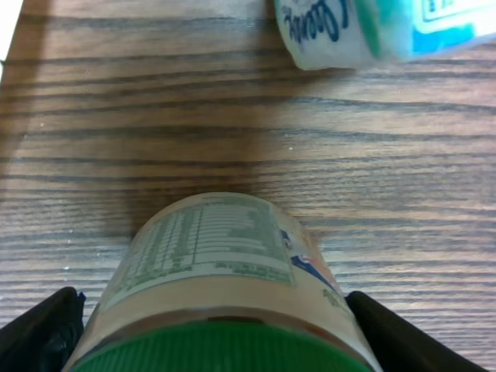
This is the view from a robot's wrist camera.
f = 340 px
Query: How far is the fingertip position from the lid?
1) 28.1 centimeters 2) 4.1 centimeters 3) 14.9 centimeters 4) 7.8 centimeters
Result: 2)
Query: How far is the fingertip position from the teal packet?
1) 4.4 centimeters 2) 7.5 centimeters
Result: 2)
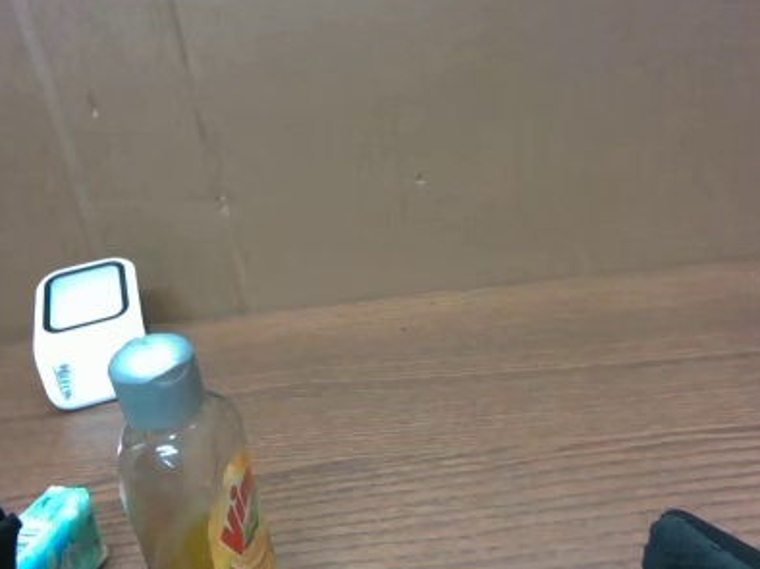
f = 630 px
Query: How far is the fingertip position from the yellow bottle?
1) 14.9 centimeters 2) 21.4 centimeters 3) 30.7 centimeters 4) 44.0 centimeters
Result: 1)
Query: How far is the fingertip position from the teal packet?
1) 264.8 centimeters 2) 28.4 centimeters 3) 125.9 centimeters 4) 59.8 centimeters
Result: 2)
